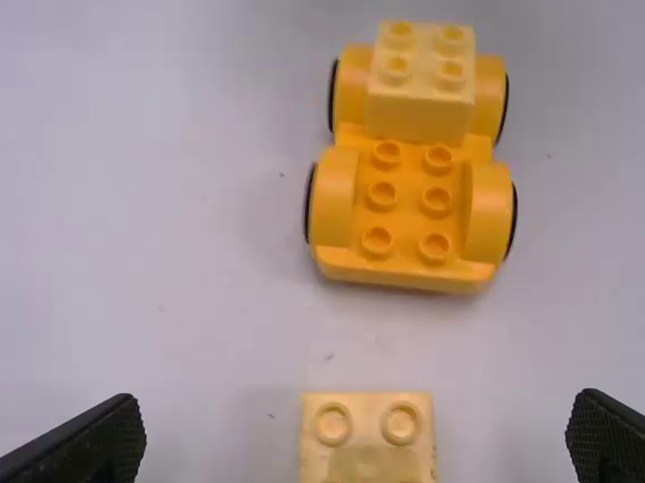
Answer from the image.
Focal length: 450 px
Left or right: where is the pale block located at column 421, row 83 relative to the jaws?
right

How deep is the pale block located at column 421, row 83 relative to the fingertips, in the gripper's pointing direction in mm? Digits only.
72

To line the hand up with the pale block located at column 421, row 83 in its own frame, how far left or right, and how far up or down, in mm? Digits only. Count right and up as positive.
19, 61

